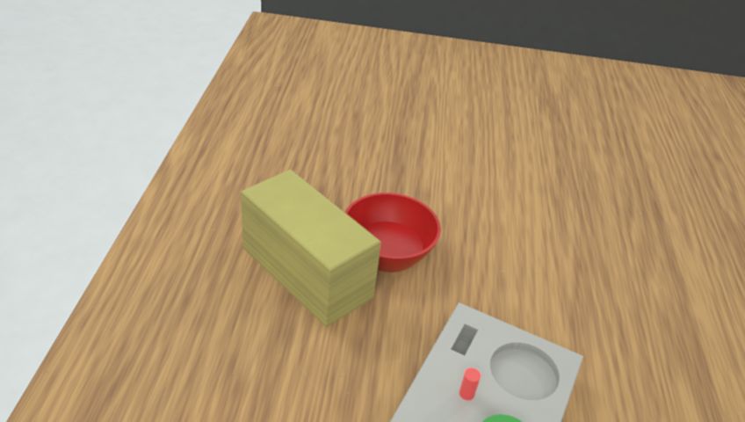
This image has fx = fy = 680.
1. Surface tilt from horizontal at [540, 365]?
about 1 deg
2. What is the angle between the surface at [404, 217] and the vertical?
about 28 deg
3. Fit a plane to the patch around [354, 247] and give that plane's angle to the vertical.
about 90 deg
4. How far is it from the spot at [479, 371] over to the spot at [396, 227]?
about 5.5 in
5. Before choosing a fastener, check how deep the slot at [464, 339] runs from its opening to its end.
about 0.5 in
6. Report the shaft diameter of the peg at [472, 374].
about 0.3 in
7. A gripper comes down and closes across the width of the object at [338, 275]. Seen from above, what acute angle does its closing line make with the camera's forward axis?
about 47 deg
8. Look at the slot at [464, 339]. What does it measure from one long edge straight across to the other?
about 0.3 in
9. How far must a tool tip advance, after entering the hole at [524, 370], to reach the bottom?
about 0.2 in
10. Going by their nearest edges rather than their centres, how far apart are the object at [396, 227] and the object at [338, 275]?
about 0.2 in
